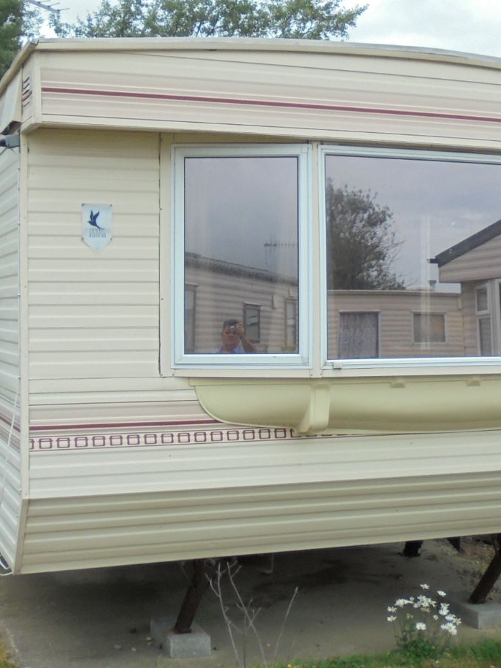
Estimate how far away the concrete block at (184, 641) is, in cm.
473.4
